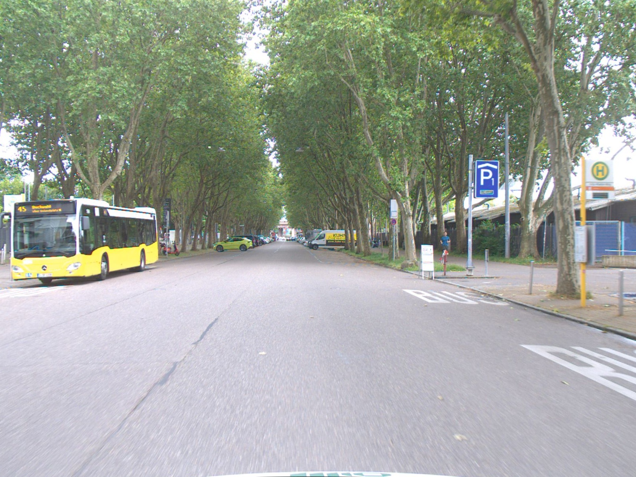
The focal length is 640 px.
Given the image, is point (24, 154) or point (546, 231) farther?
point (24, 154)

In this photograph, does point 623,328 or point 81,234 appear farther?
point 81,234

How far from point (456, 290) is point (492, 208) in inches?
2217

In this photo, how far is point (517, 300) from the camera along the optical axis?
56.1 feet

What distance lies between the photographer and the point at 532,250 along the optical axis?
39.0m

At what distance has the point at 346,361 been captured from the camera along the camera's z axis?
8064 mm

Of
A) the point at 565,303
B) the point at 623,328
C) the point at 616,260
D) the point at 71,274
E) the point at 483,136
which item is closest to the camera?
the point at 623,328

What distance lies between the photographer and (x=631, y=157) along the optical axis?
40.3 m

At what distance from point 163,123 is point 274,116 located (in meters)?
10.1

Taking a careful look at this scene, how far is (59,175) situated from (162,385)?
59.3 metres

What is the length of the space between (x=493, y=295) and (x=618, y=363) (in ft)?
34.3

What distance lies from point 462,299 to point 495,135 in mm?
41469

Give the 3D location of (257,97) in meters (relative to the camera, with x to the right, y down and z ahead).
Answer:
(-4.05, -9.00, 42.85)

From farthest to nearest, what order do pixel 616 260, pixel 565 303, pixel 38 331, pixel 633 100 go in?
pixel 633 100, pixel 616 260, pixel 565 303, pixel 38 331

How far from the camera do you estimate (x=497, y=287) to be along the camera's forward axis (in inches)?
849

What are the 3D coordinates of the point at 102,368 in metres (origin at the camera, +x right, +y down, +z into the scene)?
(-2.54, 1.46, 7.53)

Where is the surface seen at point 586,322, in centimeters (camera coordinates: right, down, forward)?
(539, 161, 1300)

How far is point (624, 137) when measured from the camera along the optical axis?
144 feet

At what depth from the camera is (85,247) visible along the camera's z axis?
22578 mm

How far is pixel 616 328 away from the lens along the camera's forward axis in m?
11.9

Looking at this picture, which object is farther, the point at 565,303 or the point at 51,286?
the point at 51,286

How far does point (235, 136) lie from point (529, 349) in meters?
43.9

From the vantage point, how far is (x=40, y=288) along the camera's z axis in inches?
873
